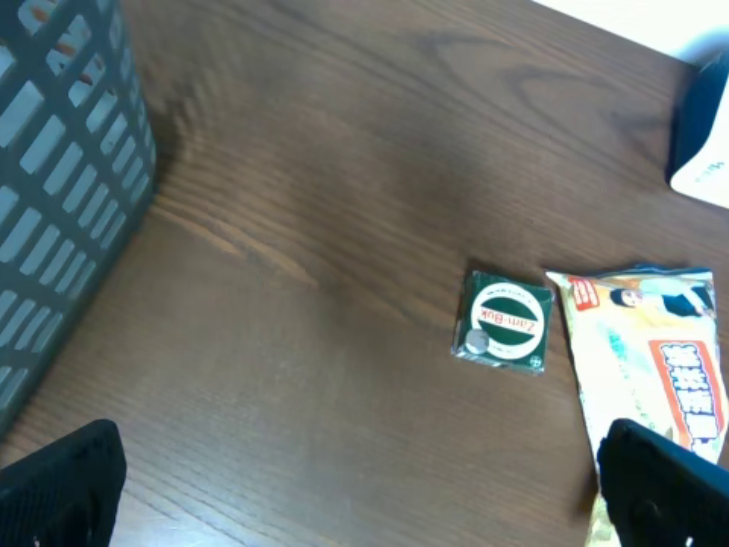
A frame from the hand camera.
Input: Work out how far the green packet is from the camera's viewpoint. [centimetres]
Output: approx. 36 cm
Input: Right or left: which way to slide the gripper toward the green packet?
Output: right
